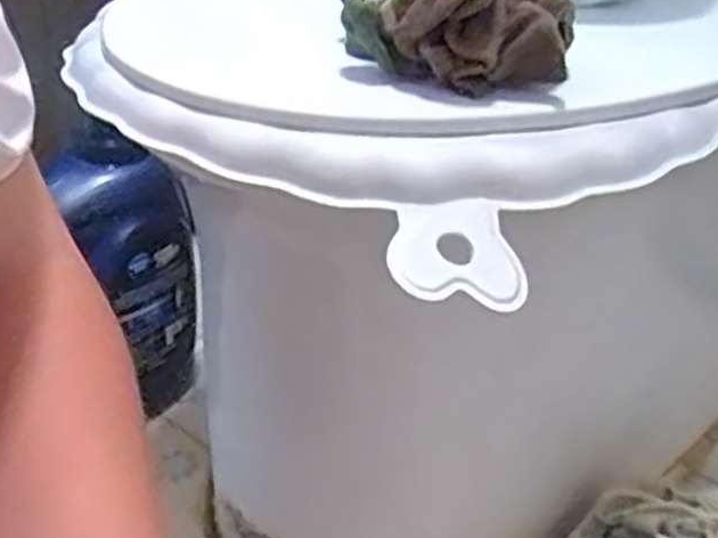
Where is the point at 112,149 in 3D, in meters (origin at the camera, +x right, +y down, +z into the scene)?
(-0.208, -0.100, 0.755)

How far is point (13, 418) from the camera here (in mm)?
315

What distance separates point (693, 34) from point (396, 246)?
0.460m

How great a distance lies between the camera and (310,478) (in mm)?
732

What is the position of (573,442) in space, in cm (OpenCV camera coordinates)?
(16.7, 13.5, 71.6)

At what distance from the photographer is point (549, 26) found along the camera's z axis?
1.327 feet

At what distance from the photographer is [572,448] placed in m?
0.717

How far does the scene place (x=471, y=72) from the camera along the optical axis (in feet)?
1.333

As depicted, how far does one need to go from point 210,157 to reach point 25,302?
110mm

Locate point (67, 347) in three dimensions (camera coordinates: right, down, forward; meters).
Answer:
(-0.109, 0.029, 0.335)

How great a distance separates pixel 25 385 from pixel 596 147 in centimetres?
26.2

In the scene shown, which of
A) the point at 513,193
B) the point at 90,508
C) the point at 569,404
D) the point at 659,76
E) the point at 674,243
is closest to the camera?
the point at 90,508

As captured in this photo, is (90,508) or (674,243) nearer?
(90,508)

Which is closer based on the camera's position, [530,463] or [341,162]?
[341,162]

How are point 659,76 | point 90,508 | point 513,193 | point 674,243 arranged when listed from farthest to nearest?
point 674,243
point 659,76
point 513,193
point 90,508

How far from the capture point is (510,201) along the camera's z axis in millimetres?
398

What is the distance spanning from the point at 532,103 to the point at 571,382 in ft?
1.113

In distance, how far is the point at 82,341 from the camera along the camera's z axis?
1.122ft

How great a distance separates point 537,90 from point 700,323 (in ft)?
1.910

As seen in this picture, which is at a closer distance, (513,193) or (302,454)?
(513,193)

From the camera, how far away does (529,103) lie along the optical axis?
0.415 meters

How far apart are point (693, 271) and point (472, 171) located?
2.390ft

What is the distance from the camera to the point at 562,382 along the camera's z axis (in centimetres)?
70.3
